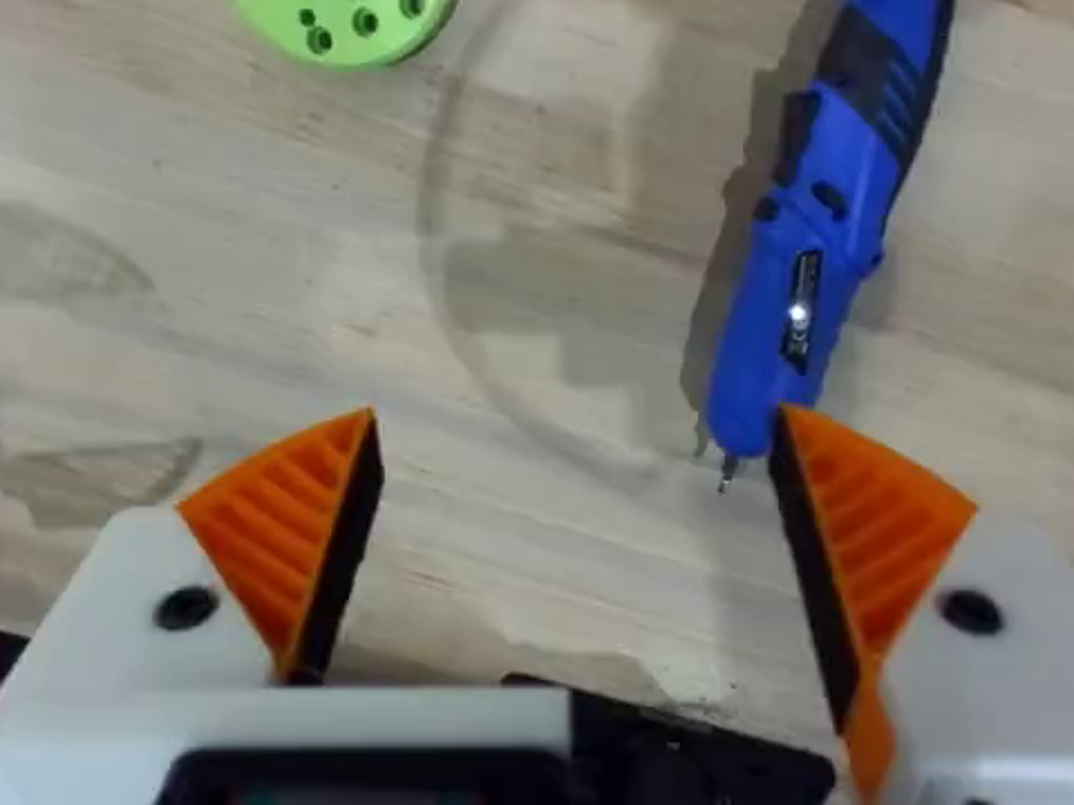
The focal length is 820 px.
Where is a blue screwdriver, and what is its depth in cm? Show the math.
Position in the image: (851, 126)
Edge pixels: (754, 220), (880, 259)
Size in the image = √((880 − 754)² + (259 − 220)²) = 132 px
Real size ≈ 5.2 cm
Distance = focal length × real size ÷ size in the image = 820 × 5.2 ÷ 132 = 32.3 cm
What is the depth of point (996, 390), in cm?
37.9
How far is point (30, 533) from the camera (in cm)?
42.9
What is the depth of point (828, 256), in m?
0.315
